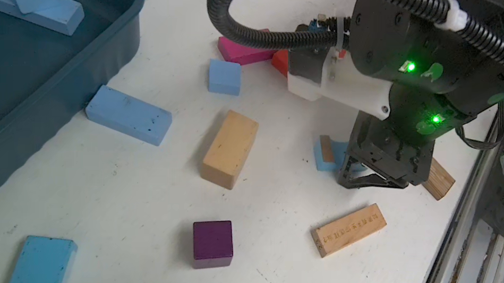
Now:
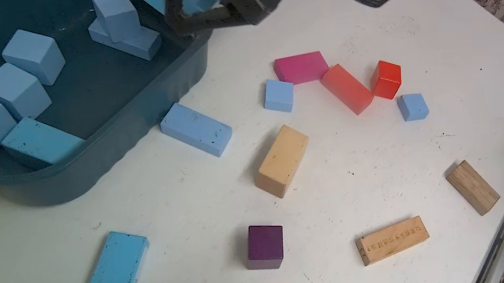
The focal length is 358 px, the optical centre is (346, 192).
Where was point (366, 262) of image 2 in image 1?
[322, 253]
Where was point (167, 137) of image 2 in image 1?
[94, 124]
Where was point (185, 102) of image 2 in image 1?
[115, 85]
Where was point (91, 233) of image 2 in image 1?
[3, 239]
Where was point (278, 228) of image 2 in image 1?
[226, 223]
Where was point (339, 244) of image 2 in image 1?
[293, 236]
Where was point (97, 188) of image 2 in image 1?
[10, 185]
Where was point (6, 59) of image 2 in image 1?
out of view
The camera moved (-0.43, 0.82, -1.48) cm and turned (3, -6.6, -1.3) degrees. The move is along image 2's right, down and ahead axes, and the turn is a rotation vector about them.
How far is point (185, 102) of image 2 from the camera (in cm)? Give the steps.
Same point in image 1: (115, 85)
Lens distortion: small, but non-square pixels can throw off triangulation
Depth ≈ 37.7 cm
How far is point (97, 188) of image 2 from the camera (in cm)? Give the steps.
Same point in image 1: (10, 185)
Lens distortion: small
Corrected for the turn = (10, 185) rotated by (-3, 6.6, 1.3) degrees = (80, 197)
Disparity in x = 80 - 97 = -17 px
Pixels from centre = 80 - 346 = -266 px
Depth = (focal length × move right - pixels from centre × move ahead) / disparity = (358 × (-0.43) - (-266) × (-1.48)) / (-17) = (-153.94 - 393.68) / (-17) = -547.62 / (-17) = 32.2 cm
